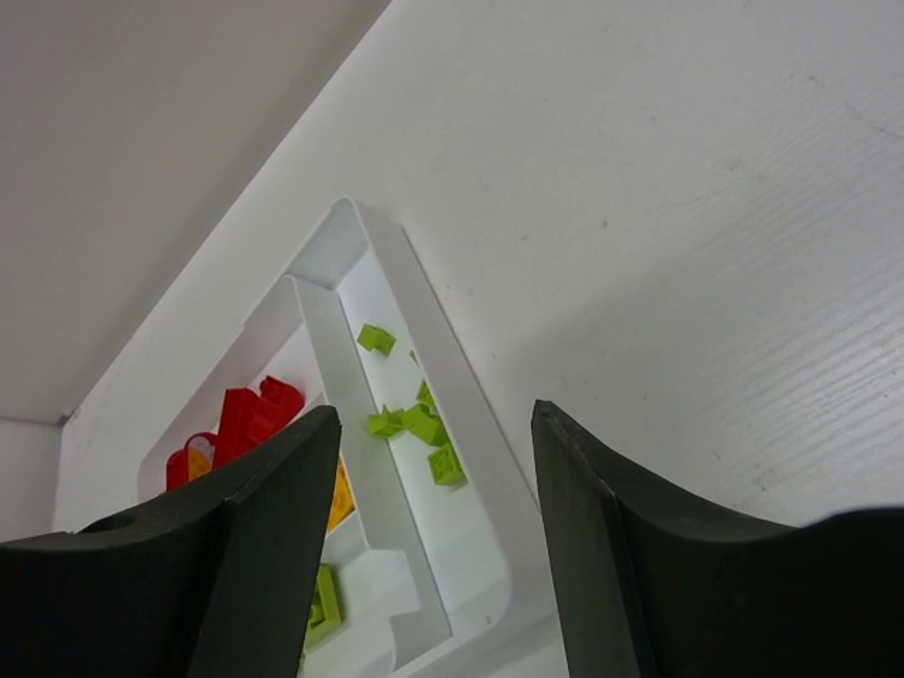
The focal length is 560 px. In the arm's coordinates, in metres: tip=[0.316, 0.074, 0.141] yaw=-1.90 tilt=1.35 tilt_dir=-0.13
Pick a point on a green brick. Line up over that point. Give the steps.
Green brick: at (447, 472)
Going straight down, the gripper lands at: (638, 470)
Gap right in the picture ≈ -0.094 m
Gap up in the picture ≈ 0.010 m
Picture right, in the arm's axes = (cos(yaw), sin(yaw)) = (cos(-1.90), sin(-1.90)) = (-0.323, -0.946)
Picture up, in the arm's axes = (-sin(yaw), cos(yaw)) = (0.946, -0.323)
Move = gap right × picture right + gap up × picture up = -0.094 × (-0.323, -0.946) + 0.010 × (0.946, -0.323) = (0.040, 0.086) m
New position = tip + move = (0.316, 0.074) + (0.040, 0.086) = (0.356, 0.160) m
Distance to move = √(0.040² + 0.086²) = 0.095 m
Lined up before moving (within 0.02 m)? 0.095 ≥ 0.02, so no
